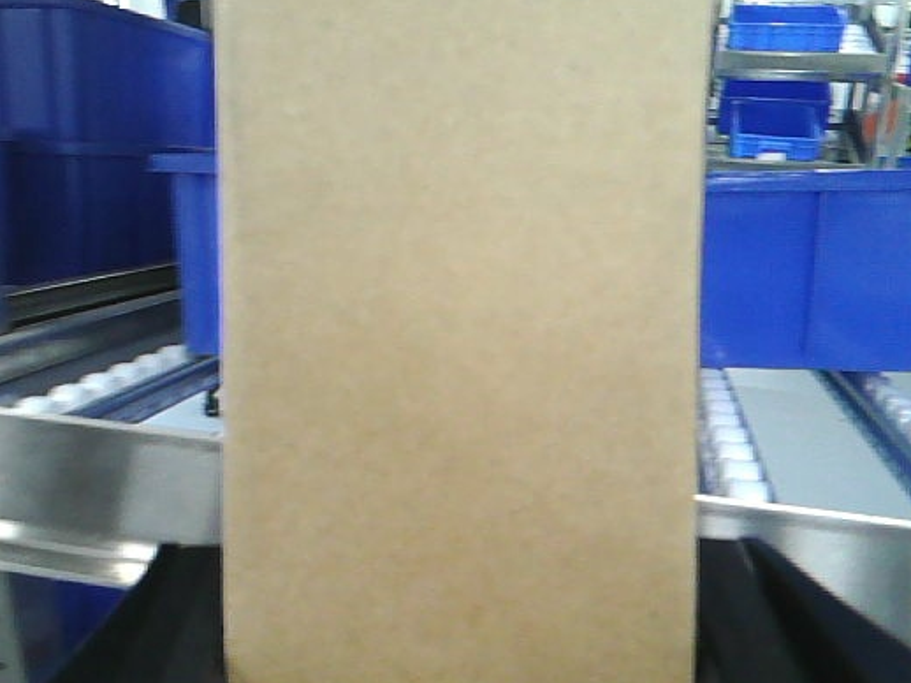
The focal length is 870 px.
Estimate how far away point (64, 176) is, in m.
0.893
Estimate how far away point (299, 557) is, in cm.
8.9
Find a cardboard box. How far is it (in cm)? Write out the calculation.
Location: (459, 372)
Edges: (224, 389), (697, 389)
Apparent size = 697 - 224 = 473 px
True size ≈ 4.7 cm
Distance = focal length · true size / apparent size = 870 · 4.7 / 473 = 8.6 cm
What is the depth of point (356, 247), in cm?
8.5
